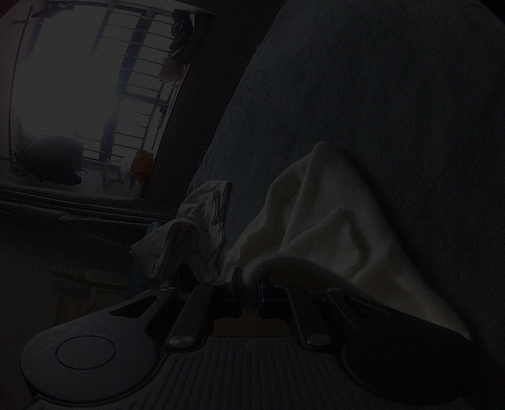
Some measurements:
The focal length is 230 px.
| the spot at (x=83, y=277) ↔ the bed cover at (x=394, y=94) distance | 1.799 meters |
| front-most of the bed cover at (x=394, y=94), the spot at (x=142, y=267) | the bed cover at (x=394, y=94) |
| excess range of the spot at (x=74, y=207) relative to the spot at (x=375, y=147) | 1.119 meters |
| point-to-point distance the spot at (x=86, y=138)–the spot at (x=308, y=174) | 2.458 meters |
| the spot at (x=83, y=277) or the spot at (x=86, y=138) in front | the spot at (x=83, y=277) |
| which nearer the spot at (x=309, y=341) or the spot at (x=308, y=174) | the spot at (x=309, y=341) |
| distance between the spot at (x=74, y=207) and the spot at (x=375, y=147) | 1.834 meters |
